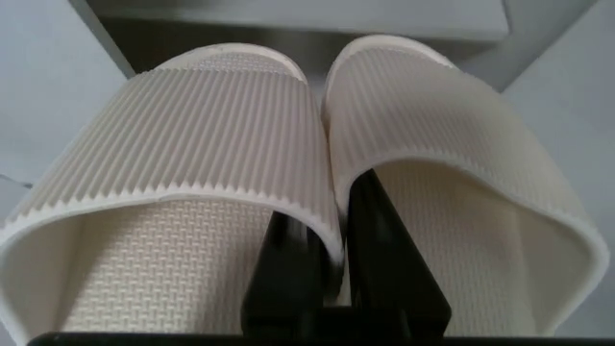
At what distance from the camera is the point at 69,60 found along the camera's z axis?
0.635 feet

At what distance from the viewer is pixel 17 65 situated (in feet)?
0.67

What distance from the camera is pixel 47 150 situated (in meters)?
0.31

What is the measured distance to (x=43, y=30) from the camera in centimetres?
17.4

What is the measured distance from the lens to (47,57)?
0.634 feet

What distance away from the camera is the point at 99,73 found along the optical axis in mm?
204
